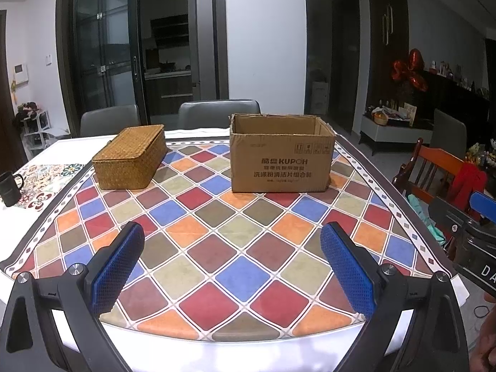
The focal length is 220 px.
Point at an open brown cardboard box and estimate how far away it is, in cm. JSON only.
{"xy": [281, 158], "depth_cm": 46.4}
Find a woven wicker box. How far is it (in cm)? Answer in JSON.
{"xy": [130, 155], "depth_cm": 51.1}
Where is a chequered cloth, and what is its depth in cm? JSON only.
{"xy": [220, 240], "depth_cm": 39.0}
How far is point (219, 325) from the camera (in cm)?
24.0
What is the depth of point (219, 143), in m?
0.79
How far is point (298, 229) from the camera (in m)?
0.40
